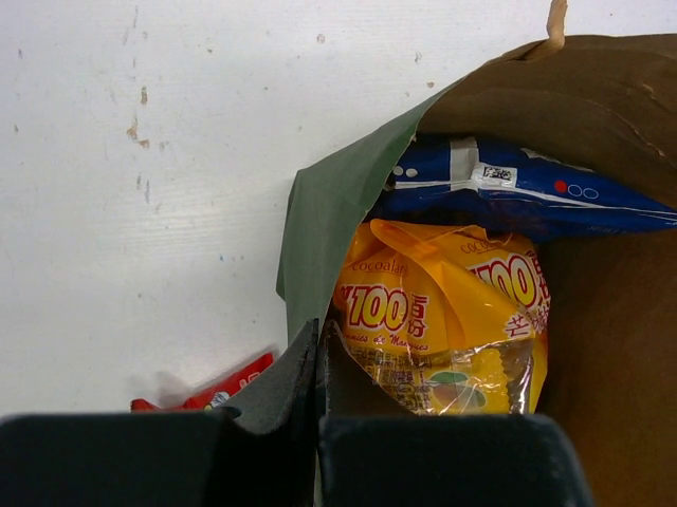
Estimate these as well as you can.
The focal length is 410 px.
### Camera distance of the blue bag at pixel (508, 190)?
182 mm

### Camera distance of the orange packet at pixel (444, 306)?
176 mm

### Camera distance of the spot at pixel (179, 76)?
355 mm

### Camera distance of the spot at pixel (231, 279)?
367 mm

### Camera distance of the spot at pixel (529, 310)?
190 mm

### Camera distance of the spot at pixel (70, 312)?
352 mm

